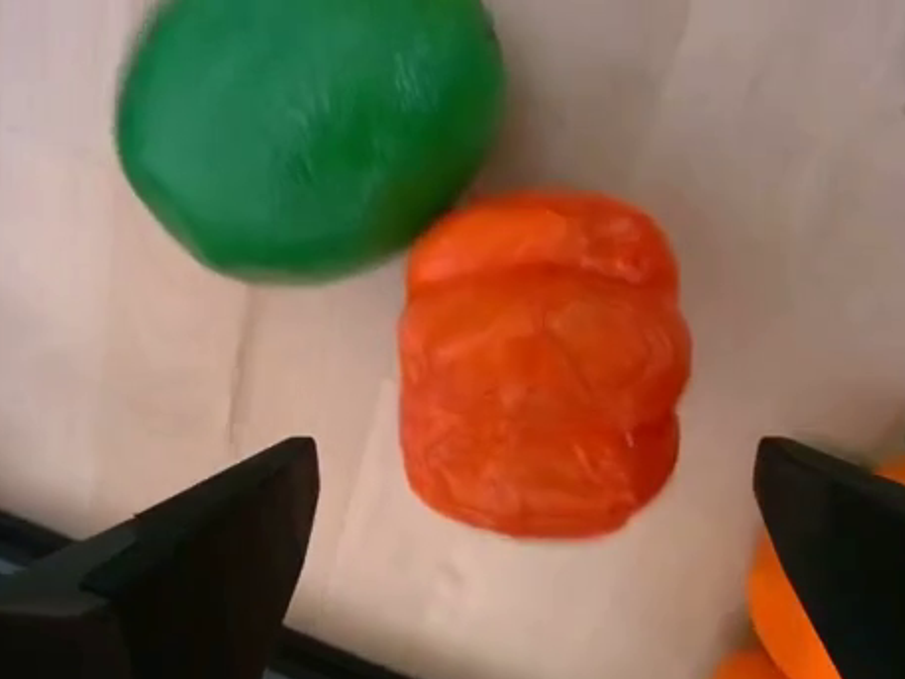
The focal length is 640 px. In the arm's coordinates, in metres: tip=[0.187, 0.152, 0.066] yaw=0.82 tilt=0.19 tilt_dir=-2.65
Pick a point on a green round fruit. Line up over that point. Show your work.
Green round fruit: at (307, 129)
Spot straight below the gripper: (548, 454)
Gap right in the image ≈ -0.044 m
Gap up in the image ≈ 0.057 m
Image right, in the arm's axes = (cos(yaw), sin(yaw)) = (cos(0.82), sin(0.82)) = (0.682, 0.731)
Image up, in the arm's axes = (-sin(yaw), cos(yaw)) = (-0.731, 0.682)
Move = gap right × image right + gap up × image up = -0.044 × (0.682, 0.731) + 0.057 × (-0.731, 0.682) = (-0.072, 0.007) m
New position = tip + move = (0.187, 0.152) + (-0.072, 0.007) = (0.115, 0.159) m
Distance to move = √((-0.072)² + 0.007²) = 0.072 m
Lined up before the move (within 0.02 m)? 0.072 ≥ 0.02, so no
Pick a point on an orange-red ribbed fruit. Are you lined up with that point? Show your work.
Orange-red ribbed fruit: at (543, 365)
Spot straight below the gripper: (548, 454)
Gap right in the image ≈ -0.001 m
Gap up in the image ≈ 0.017 m
Image right, in the arm's axes = (cos(yaw), sin(yaw)) = (cos(0.82), sin(0.82)) = (0.682, 0.731)
Image up, in the arm's axes = (-sin(yaw), cos(yaw)) = (-0.731, 0.682)
Move = gap right × image right + gap up × image up = -0.001 × (0.682, 0.731) + 0.017 × (-0.731, 0.682) = (-0.013, 0.011) m
New position = tip + move = (0.187, 0.152) + (-0.013, 0.011) = (0.174, 0.163) m
Distance to move = √((-0.013)² + 0.011²) = 0.017 m
Lined up (within 0.02 m)? 0.017 < 0.02, so yes
